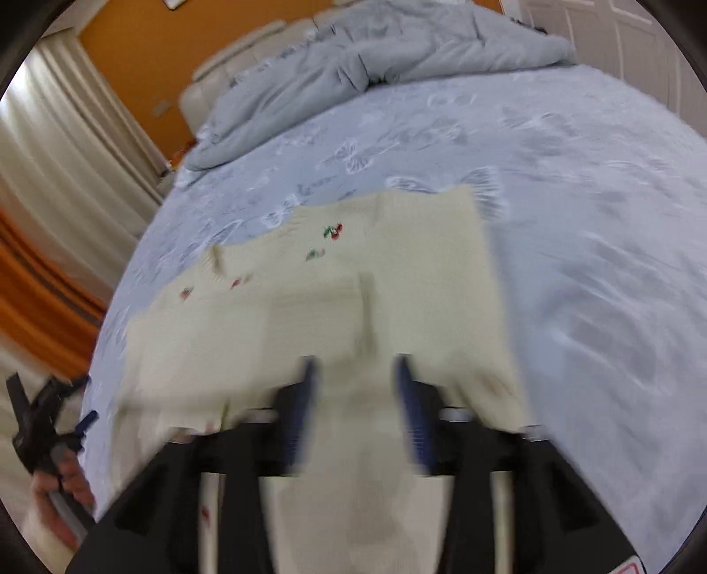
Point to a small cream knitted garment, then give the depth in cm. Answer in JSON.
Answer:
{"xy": [354, 273], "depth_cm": 23.4}

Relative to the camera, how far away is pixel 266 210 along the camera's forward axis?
392mm

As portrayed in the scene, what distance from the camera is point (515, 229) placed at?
20.6 cm

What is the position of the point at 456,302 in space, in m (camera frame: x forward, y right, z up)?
(0.182, 0.071, -0.004)

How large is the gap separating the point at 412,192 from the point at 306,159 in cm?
27.6

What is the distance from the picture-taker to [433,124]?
0.370 m

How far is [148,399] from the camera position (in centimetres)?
24.4

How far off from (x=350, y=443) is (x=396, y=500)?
0.048m

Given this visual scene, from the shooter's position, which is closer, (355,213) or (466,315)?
(466,315)

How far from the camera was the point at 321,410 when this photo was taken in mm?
176

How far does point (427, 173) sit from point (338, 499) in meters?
0.331

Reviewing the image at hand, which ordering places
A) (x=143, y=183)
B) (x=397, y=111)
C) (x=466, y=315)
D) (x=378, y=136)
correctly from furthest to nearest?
(x=143, y=183) > (x=397, y=111) > (x=378, y=136) > (x=466, y=315)

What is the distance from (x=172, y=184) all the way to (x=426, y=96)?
1.717 m

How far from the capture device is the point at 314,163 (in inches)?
16.87

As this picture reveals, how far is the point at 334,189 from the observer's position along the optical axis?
0.348m

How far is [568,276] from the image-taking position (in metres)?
0.164

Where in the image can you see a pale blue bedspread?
[596,221]

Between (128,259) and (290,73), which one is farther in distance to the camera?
(128,259)

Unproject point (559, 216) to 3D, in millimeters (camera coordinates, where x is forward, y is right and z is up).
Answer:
(193, 190, 75)
